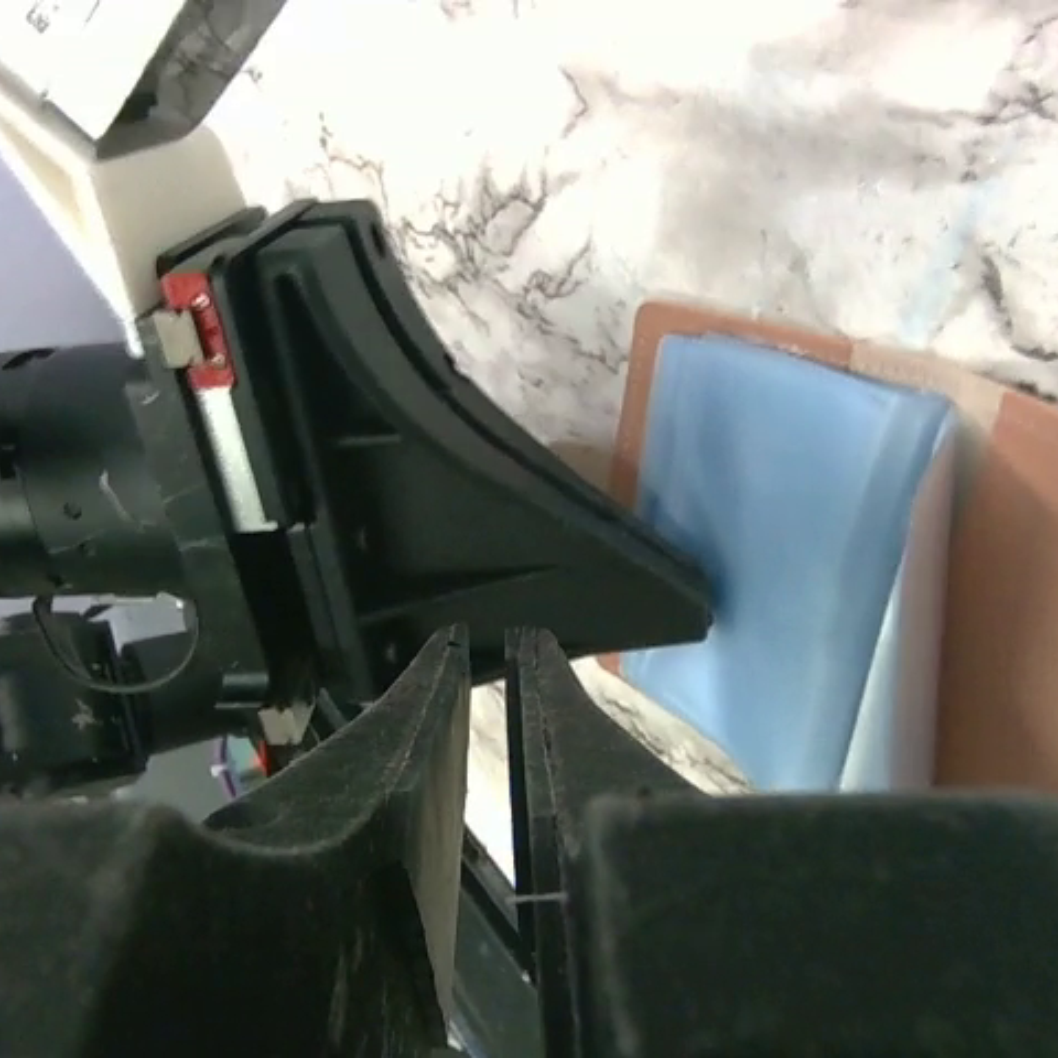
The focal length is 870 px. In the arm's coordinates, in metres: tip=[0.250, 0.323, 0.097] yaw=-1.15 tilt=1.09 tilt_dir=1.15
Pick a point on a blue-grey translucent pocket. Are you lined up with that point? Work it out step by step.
Blue-grey translucent pocket: pixel (799, 474)
Spot straight below the gripper: (760, 588)
Error right in the image ≈ 0.010 m
Error up in the image ≈ 0.026 m
Image right, in the arm's axes = (cos(yaw), sin(yaw)) = (cos(-1.15), sin(-1.15)) = (0.408, -0.913)
Image up, in the arm's axes = (-sin(yaw), cos(yaw)) = (0.913, 0.408)
Move = error right · image right + error up · image up = 0.010 · (0.408, -0.913) + 0.026 · (0.913, 0.408) = (0.028, 0.001) m
Target = tip + move = (0.250, 0.323) + (0.028, 0.001) = (0.278, 0.324) m
Length of the move = √(0.028² + 0.001²) = 0.028 m
Lined up (within 0.02 m)? 0.028 ≥ 0.02, so no
